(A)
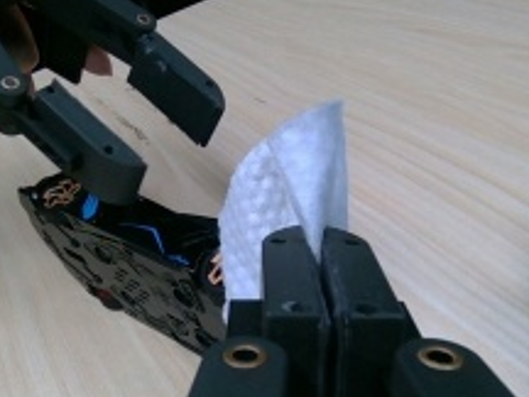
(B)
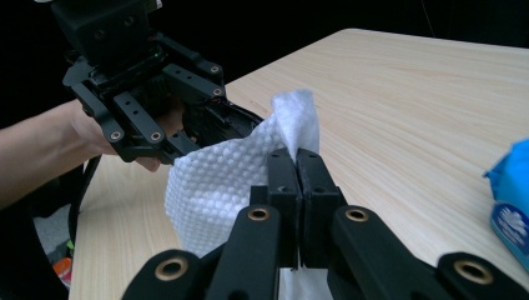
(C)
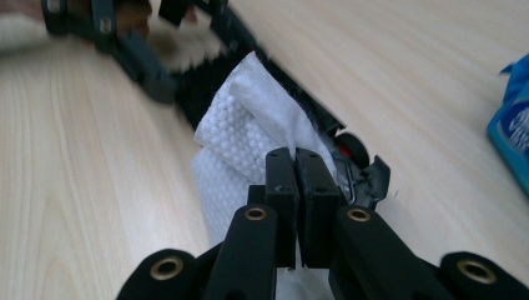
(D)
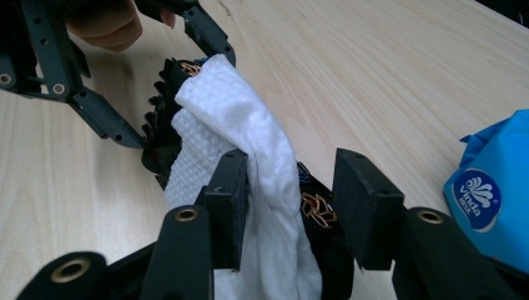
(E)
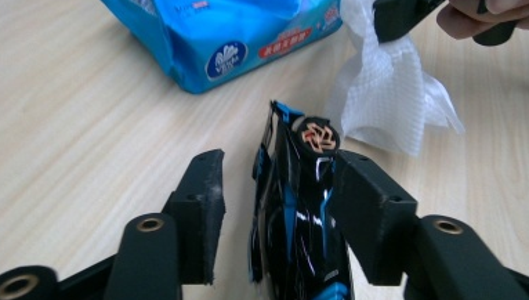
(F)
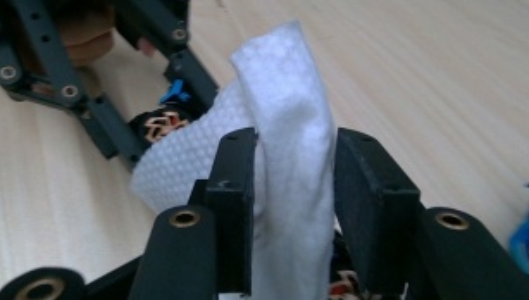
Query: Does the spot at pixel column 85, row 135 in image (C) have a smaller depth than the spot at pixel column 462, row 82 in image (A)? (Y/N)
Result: Y
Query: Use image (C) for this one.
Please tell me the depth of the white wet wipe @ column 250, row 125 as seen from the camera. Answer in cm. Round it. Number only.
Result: 11
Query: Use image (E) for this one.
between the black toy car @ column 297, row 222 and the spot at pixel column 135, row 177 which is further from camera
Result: spot at pixel column 135, row 177
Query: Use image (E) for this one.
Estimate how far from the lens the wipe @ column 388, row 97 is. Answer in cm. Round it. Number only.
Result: 19
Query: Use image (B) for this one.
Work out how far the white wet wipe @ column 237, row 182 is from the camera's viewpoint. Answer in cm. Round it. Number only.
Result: 11
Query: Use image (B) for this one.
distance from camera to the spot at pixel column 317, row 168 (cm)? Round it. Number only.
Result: 9
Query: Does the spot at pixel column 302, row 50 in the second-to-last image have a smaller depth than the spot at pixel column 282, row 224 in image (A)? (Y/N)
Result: N
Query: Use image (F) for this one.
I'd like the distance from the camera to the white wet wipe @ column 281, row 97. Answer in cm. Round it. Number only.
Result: 10
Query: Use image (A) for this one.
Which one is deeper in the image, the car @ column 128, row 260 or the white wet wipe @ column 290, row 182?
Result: car
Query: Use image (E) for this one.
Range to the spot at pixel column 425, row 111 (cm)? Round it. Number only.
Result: 19
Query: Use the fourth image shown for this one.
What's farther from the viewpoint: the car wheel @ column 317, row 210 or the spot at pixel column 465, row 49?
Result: spot at pixel column 465, row 49
